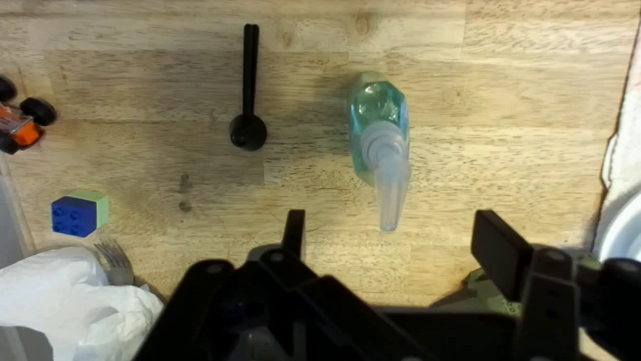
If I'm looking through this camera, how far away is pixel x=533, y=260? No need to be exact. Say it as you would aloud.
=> Twelve centimetres
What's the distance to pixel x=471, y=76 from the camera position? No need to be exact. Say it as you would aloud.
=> Thirty-two centimetres
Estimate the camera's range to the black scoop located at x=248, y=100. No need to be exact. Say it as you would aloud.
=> Thirty-four centimetres
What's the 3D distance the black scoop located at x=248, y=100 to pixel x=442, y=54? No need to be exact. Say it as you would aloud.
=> Seventeen centimetres
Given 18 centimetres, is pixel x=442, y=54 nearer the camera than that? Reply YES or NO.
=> NO
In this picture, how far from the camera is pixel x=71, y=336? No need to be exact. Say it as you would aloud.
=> Thirty-nine centimetres
